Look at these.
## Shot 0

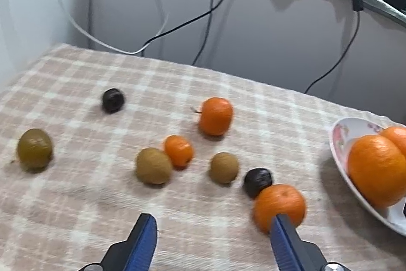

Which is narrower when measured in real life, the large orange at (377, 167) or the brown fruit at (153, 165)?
the brown fruit
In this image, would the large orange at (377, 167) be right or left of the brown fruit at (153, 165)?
right
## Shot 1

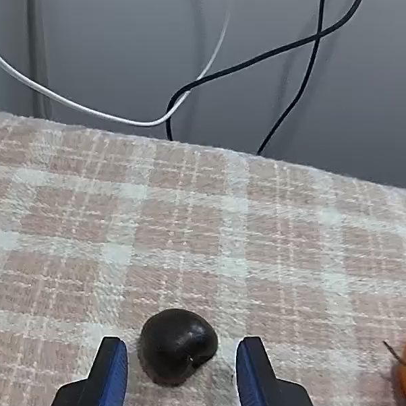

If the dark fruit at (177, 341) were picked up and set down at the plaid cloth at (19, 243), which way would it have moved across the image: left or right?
left
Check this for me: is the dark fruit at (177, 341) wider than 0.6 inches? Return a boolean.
true
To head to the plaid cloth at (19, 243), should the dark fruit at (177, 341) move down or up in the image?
up
